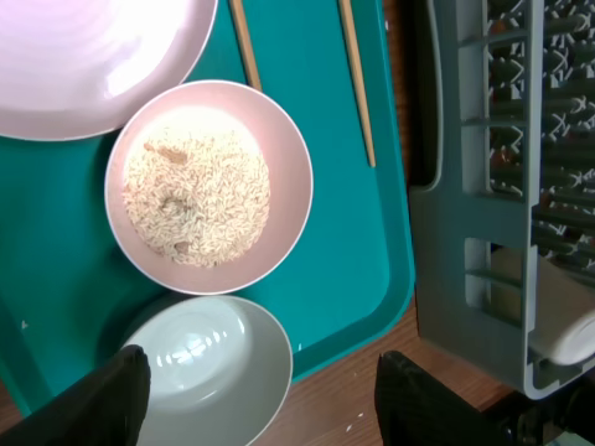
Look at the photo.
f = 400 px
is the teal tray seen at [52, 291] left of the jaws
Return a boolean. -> true
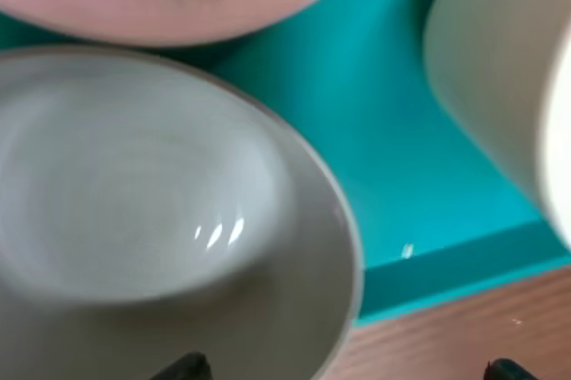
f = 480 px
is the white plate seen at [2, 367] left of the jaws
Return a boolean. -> true
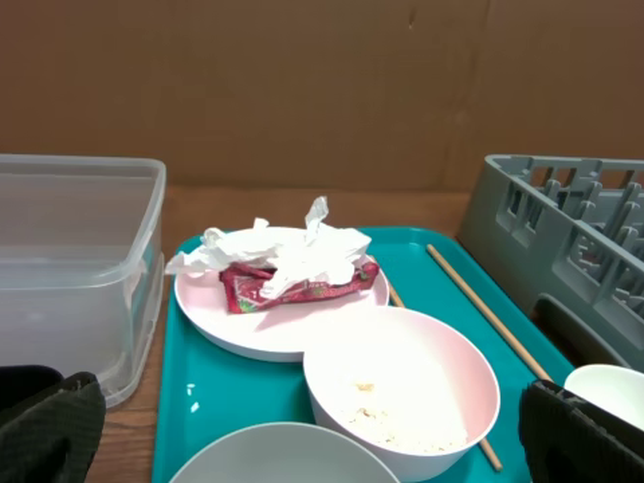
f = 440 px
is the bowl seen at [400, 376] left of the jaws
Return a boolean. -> false
